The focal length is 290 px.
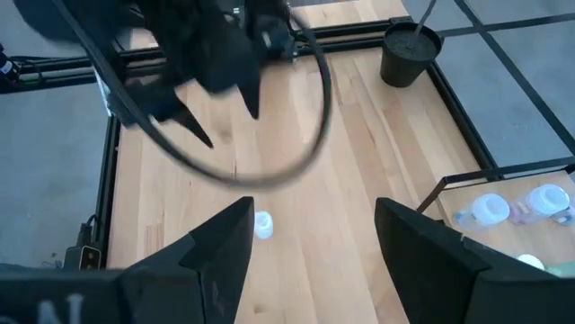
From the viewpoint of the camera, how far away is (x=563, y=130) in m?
1.685

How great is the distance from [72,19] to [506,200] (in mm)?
497

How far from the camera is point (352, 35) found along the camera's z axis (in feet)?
2.466

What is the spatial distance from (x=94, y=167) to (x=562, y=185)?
1802mm

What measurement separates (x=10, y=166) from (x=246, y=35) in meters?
1.955

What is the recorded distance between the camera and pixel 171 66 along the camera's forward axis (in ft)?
0.834

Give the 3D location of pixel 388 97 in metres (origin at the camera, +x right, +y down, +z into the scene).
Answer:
(0.234, -0.142, 0.664)

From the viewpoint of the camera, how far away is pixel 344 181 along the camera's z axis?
56.3 cm

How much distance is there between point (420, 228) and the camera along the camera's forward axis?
0.259 feet

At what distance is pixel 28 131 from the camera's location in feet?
5.394

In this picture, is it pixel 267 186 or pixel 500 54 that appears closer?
pixel 267 186

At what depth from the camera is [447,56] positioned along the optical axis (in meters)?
1.977

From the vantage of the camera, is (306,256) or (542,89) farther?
(542,89)

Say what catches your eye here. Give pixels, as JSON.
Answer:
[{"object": "black cable", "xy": [325, 96]}]

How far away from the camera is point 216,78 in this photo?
0.219 m

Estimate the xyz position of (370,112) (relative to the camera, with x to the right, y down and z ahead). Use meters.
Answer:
(0.187, -0.103, 0.643)

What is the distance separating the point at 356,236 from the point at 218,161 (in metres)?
0.299

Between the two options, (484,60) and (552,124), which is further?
(484,60)
